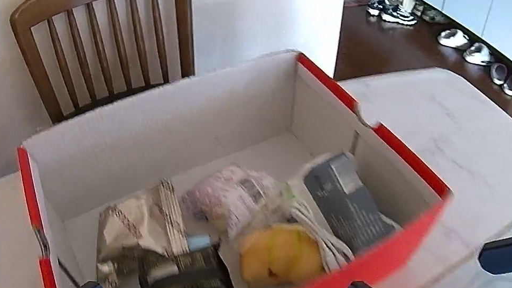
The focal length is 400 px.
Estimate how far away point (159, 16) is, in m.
0.93
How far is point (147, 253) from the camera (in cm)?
29.3
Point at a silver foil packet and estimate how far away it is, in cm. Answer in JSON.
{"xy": [135, 231], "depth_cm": 31.2}
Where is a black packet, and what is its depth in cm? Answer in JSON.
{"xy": [185, 281], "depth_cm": 26.7}
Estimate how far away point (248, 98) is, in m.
0.38
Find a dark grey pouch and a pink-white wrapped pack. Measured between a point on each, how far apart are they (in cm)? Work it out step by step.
Dark grey pouch: at (346, 199), depth ≈ 30.9 cm
Pink-white wrapped pack: at (230, 196), depth ≈ 32.4 cm
Offset across the image ≈ 9.4 cm
Depth offset = 32.4 − 30.9 = 1.5 cm
Total distance = √(offset across the image² + depth offset²) = √(9.4² + 1.5²) = 9.5 cm
